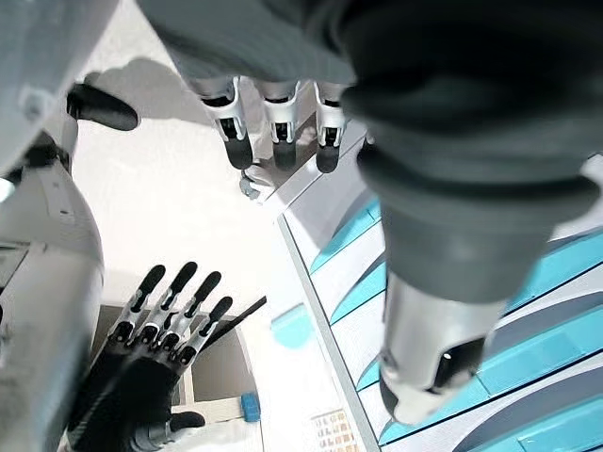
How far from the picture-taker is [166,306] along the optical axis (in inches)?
9.14

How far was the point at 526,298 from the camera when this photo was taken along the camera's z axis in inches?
13.29

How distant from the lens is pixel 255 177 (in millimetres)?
786

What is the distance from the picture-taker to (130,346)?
0.708ft

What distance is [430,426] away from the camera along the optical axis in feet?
1.179

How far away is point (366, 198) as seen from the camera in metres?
0.540

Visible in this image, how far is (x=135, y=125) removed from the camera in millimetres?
654
